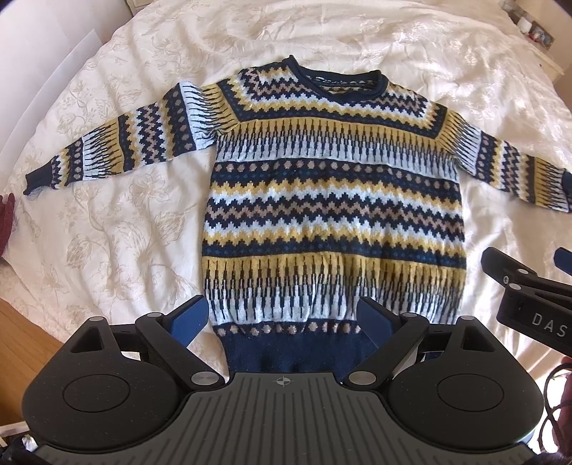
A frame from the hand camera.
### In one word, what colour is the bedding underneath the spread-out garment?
White

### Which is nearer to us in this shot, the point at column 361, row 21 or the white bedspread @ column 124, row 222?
white bedspread @ column 124, row 222

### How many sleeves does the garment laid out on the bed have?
Two sleeves

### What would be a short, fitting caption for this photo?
Patterned sweater spread out on a bed

